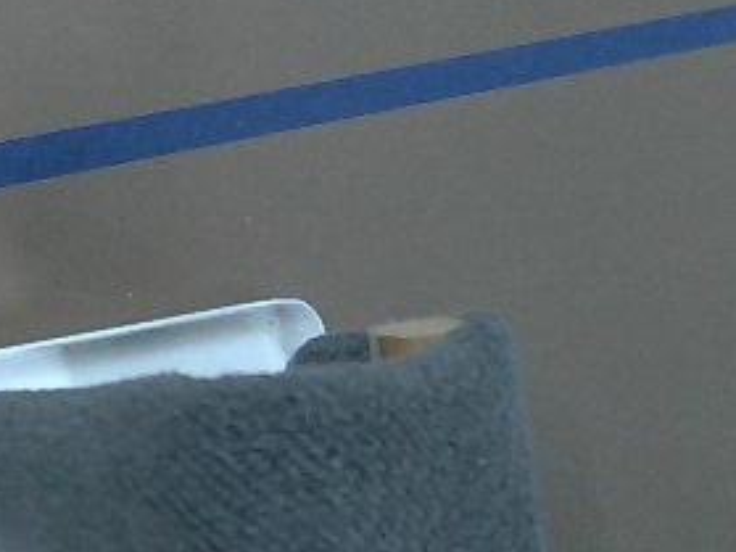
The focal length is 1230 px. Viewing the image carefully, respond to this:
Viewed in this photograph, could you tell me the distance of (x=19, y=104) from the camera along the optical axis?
26.2cm

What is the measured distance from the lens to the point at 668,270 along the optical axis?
1.136 ft

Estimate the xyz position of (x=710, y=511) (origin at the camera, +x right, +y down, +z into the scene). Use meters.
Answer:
(0.092, 0.064, 0.353)

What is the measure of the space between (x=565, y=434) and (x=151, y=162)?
0.131 m

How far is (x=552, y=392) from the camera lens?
12.94 inches

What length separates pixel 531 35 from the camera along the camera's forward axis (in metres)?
0.326

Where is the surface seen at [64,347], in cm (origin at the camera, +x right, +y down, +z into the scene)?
(-6.7, 1.6, 26.6)

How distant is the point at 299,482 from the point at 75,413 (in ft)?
0.103

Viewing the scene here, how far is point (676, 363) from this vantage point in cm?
34.8

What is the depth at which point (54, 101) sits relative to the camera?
0.266m

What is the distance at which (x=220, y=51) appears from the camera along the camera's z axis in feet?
0.934

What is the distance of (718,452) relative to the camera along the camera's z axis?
35.4cm

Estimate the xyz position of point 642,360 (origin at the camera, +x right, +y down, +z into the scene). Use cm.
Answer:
(7.2, 2.2, 34.2)

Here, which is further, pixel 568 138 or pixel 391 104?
pixel 568 138

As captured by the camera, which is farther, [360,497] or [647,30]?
[647,30]

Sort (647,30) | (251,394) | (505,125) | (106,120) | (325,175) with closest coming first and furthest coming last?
(251,394) < (106,120) < (325,175) < (505,125) < (647,30)

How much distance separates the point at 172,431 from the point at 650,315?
0.226m

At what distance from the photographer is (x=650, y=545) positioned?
1.127 ft

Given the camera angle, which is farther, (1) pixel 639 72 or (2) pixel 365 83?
(1) pixel 639 72

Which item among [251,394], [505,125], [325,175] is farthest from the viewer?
[505,125]

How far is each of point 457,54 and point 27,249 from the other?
0.397ft

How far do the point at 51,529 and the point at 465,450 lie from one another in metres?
0.054
